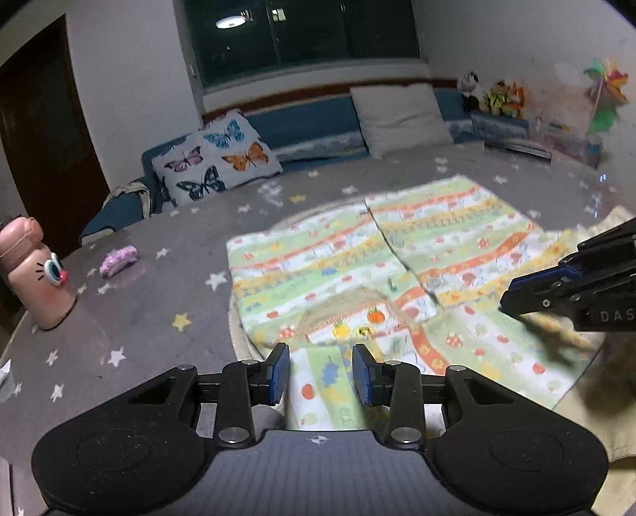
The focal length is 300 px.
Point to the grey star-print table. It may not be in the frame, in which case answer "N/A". (x=158, y=317)
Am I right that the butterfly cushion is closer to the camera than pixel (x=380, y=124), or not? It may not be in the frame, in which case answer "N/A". yes
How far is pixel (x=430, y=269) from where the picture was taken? 0.8 feet
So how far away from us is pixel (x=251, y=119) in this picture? 5.1 feet
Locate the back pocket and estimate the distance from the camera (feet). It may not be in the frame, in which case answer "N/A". N/A
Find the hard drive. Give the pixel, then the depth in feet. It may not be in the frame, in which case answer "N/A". N/A
